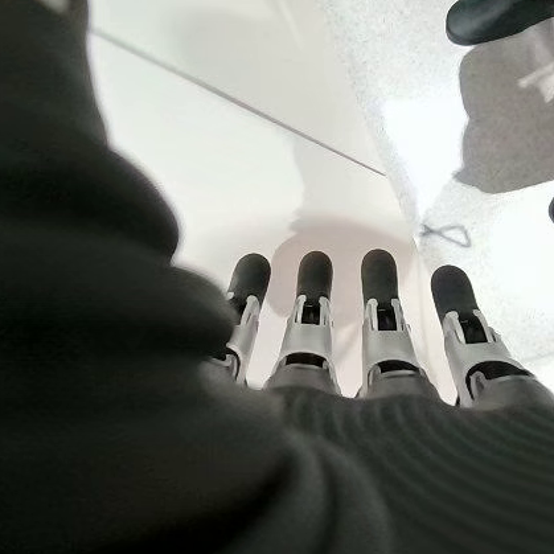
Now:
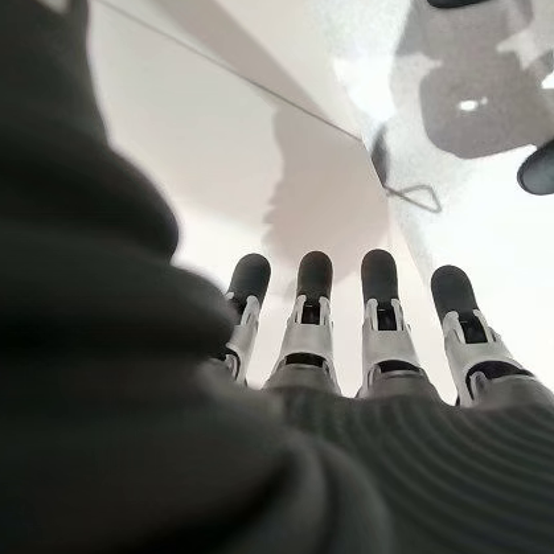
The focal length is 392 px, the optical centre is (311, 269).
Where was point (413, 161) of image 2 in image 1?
[437, 195]
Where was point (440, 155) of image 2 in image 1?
[465, 188]
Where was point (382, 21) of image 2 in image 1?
[404, 58]
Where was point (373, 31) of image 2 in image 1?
[395, 67]
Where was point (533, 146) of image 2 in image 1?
out of view
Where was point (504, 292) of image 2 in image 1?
[536, 333]
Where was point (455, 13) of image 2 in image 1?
[478, 48]
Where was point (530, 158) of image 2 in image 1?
out of view
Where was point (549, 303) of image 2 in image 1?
out of view
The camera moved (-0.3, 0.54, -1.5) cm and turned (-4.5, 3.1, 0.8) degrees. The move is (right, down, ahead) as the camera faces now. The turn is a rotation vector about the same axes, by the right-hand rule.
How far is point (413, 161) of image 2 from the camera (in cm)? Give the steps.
Same point in image 1: (437, 195)
Lens distortion: small
Without the rotation = (437, 195) rotated by (4.5, -3.1, -0.8) degrees = (415, 162)
Parallax in x = 415 - 413 = 2 px, too small to triangulate
Depth: about 54.0 cm
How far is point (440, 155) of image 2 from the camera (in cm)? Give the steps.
Same point in image 1: (465, 188)
Lens distortion: small
Without the rotation = (465, 188) rotated by (4.5, -3.1, -0.8) degrees = (442, 155)
Parallax in x = 442 - 440 = 2 px, too small to triangulate
Depth: about 52.8 cm
